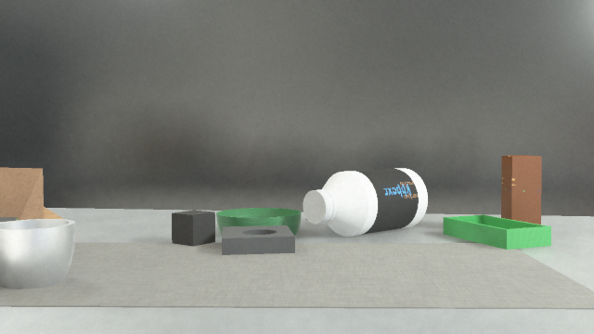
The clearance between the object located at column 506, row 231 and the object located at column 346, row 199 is 2.9 centimetres.
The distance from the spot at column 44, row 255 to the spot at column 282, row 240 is 18.0 centimetres.
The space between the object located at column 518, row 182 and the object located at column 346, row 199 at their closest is 7.0 centimetres.
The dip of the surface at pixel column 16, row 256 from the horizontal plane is 82 degrees.
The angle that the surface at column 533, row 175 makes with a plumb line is 0 degrees.
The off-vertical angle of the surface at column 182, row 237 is 0 degrees.
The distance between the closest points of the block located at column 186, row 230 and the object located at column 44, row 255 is 12.5 centimetres.
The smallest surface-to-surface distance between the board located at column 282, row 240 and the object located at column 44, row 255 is 11.5 centimetres.
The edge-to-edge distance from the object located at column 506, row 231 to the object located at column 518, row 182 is 0.6 centimetres.
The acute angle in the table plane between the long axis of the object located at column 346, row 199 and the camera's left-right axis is 41 degrees.
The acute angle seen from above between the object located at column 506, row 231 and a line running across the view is 69 degrees.
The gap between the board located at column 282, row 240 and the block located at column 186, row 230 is 0.6 centimetres.
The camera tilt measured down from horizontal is 3 degrees.
